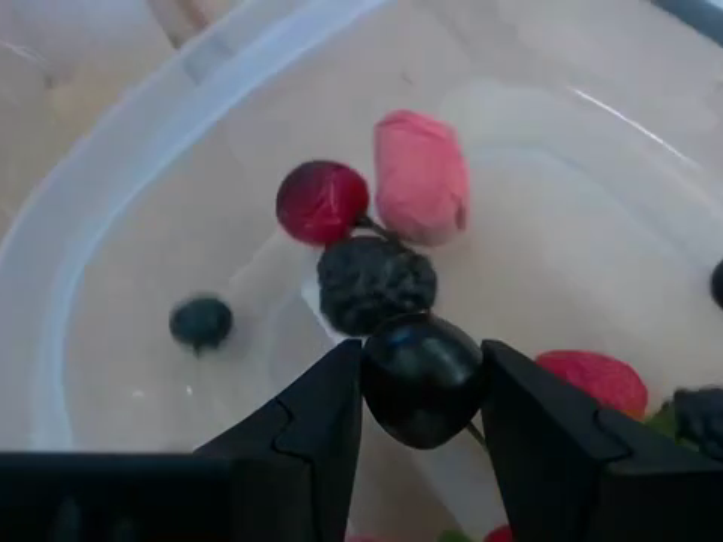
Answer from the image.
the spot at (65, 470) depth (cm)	3.5
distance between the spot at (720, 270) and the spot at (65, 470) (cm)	16.4
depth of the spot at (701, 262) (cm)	14.3
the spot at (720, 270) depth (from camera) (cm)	13.8
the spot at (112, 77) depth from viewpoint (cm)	18.3
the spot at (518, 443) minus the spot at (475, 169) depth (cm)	-8.1
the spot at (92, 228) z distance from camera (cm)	15.5
